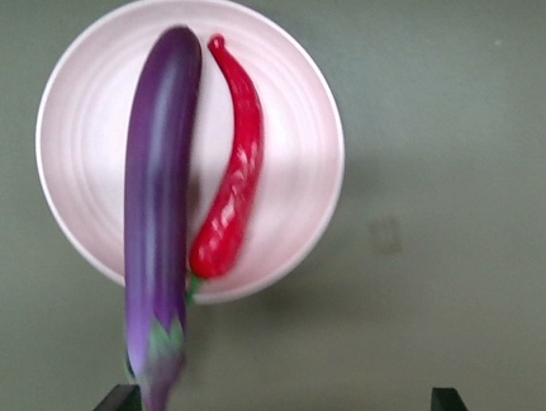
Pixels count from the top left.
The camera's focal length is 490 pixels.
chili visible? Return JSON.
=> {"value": true}
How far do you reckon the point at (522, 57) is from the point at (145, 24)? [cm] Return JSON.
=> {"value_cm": 25.9}
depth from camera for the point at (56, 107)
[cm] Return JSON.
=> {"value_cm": 33.0}
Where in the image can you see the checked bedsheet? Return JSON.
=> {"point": null}
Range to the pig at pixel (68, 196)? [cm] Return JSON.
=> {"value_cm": null}
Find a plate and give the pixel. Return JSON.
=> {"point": [290, 104]}
